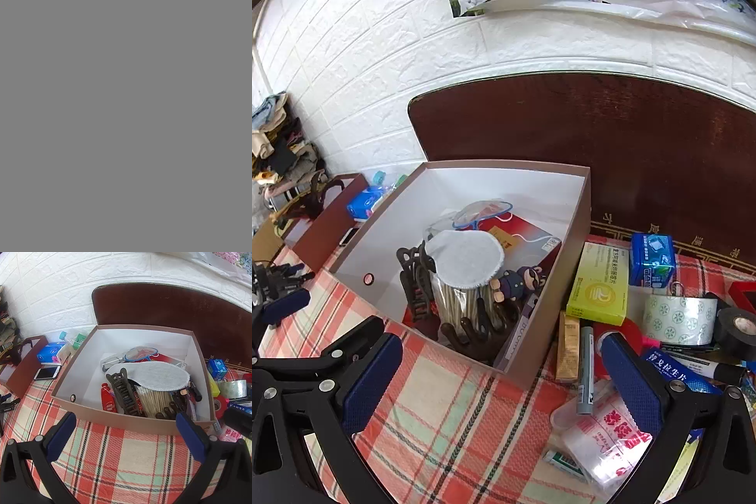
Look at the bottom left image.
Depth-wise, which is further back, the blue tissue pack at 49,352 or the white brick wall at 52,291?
blue tissue pack
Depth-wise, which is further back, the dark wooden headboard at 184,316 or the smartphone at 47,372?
smartphone
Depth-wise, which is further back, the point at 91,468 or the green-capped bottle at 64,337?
green-capped bottle at 64,337
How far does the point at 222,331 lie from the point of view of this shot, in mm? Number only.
253
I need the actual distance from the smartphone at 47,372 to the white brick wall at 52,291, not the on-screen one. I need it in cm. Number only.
32
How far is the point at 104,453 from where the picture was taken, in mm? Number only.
230
